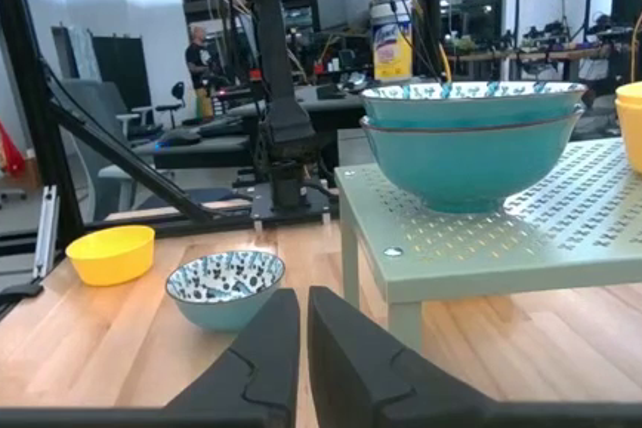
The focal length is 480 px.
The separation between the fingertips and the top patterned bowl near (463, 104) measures 16.5 centimeters.
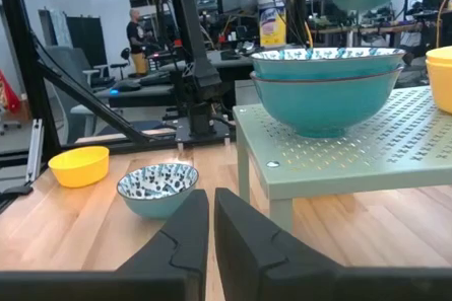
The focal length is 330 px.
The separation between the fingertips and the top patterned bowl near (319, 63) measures 16.5 centimeters.
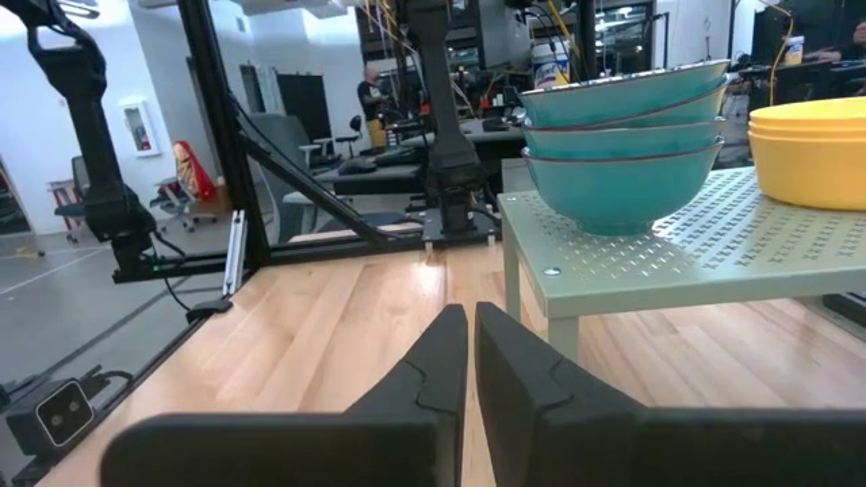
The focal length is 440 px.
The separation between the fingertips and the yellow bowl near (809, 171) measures 28.4 centimeters.
